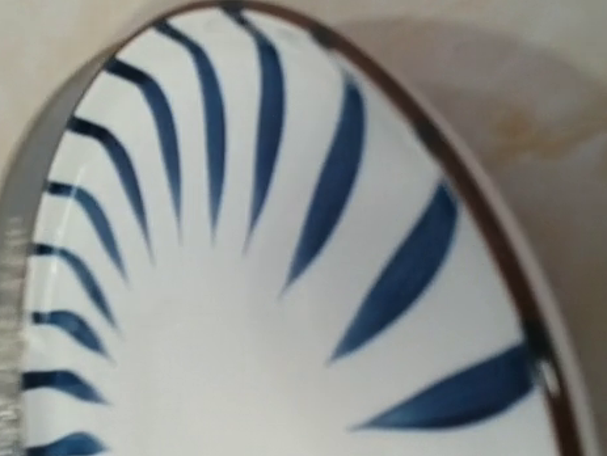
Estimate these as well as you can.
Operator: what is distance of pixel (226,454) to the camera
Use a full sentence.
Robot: The camera sees pixel (226,454) at a depth of 169 mm.
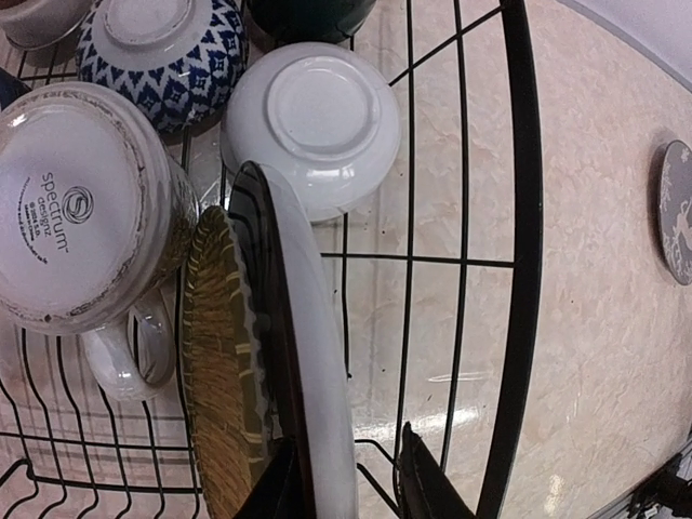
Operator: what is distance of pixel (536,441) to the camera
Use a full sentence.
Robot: The camera sees pixel (536,441) at a depth of 344 mm.
